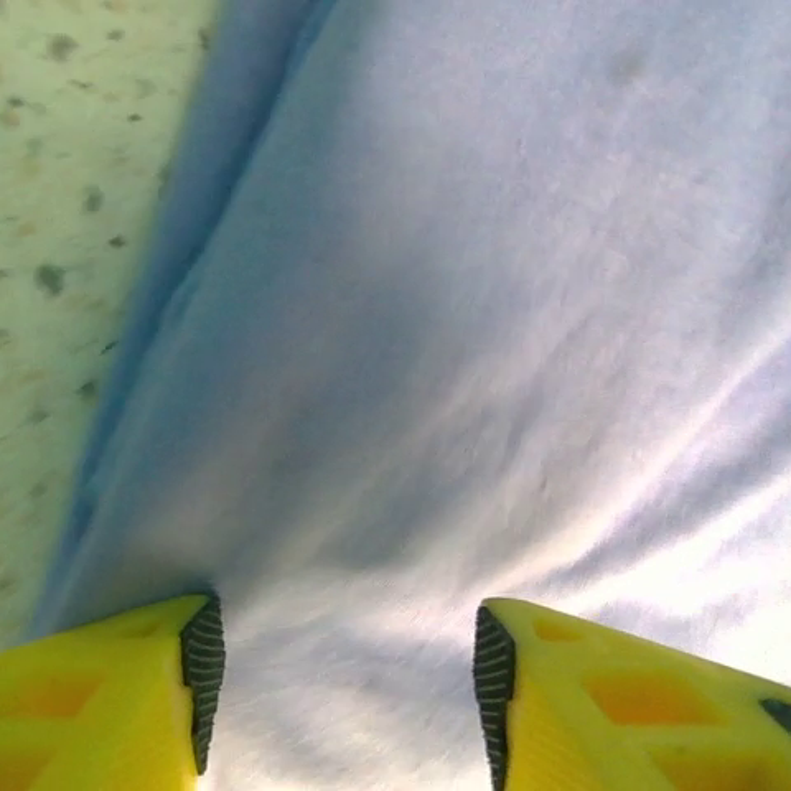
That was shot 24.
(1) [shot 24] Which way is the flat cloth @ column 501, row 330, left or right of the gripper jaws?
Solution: Right.
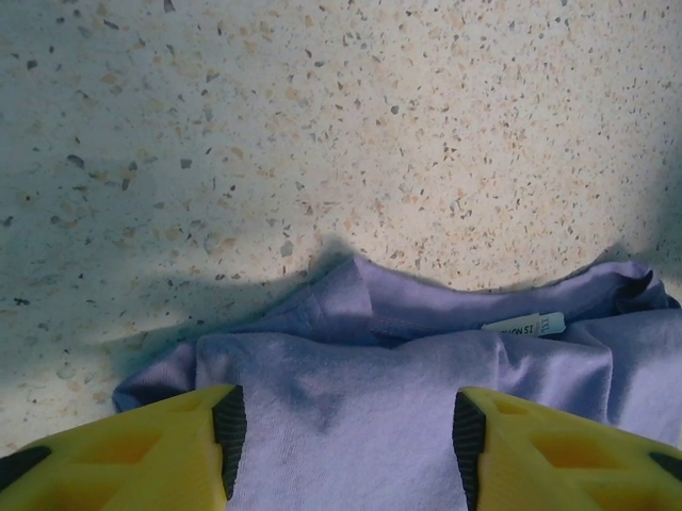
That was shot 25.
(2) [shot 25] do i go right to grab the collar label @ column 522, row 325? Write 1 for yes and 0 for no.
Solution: 1
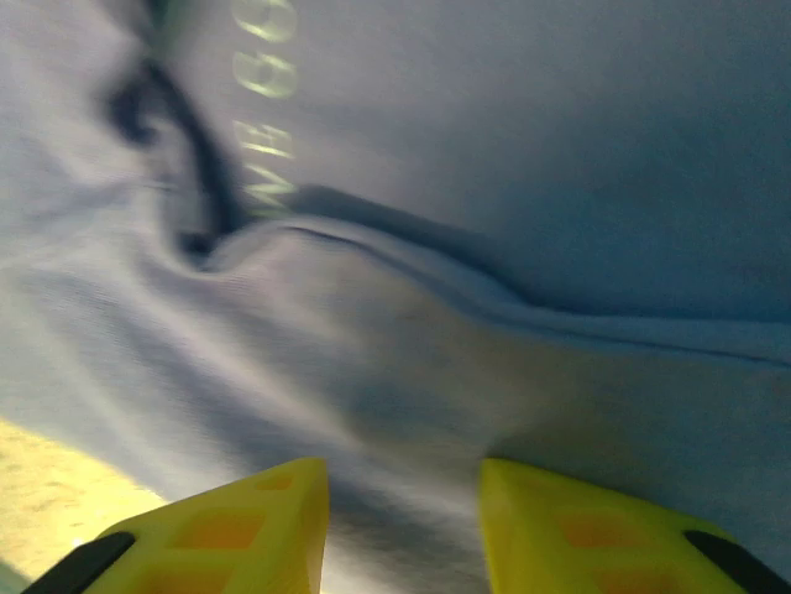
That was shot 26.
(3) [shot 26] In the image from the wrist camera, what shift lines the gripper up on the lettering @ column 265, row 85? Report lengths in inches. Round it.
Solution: Left: 1 inch / up: 3 inches.
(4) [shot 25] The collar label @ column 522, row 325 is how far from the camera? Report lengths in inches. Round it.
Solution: 7 inches.
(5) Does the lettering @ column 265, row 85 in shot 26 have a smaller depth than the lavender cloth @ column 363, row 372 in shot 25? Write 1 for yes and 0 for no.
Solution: 1
